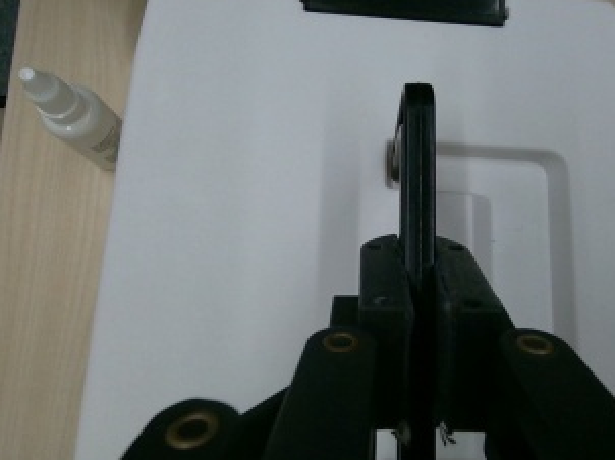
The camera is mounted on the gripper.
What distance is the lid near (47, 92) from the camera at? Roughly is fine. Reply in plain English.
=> The camera sees the lid near (47, 92) at a depth of 21 centimeters.
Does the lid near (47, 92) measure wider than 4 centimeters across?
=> no
